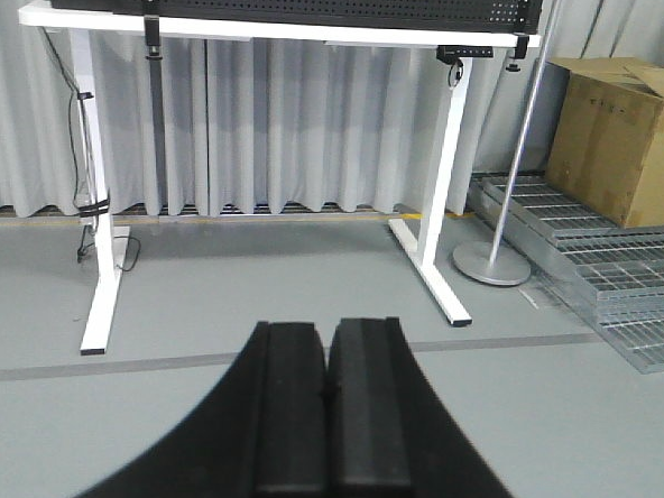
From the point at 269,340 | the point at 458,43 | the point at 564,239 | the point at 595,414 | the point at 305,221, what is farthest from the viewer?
the point at 305,221

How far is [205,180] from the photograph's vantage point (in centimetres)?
203.2

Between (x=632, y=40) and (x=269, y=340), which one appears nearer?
(x=269, y=340)

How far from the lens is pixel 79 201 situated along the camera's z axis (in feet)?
5.161

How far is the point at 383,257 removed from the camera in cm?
200.3

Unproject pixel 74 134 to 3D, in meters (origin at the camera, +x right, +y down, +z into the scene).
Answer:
(-0.879, -0.393, 1.873)

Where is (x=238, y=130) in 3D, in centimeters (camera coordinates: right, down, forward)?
(-34.1, -43.0, 198.8)

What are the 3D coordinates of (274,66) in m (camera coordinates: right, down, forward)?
(-0.201, -0.634, 1.892)

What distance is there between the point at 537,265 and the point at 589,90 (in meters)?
0.655

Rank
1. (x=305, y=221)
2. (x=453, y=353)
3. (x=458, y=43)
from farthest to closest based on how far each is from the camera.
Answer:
1. (x=305, y=221)
2. (x=453, y=353)
3. (x=458, y=43)

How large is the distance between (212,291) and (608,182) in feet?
4.573

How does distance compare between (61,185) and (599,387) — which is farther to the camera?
(61,185)

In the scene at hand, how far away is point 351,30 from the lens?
123.2 centimetres

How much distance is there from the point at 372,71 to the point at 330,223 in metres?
0.606

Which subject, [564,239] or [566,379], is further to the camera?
[564,239]

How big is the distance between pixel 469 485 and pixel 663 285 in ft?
6.560

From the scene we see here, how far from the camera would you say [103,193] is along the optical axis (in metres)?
1.535

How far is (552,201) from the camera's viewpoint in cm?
208.6

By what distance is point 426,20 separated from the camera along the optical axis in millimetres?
1283

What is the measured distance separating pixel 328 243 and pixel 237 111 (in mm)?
583

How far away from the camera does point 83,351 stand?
1442 mm

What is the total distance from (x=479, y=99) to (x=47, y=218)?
1.666m

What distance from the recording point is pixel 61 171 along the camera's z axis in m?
1.956
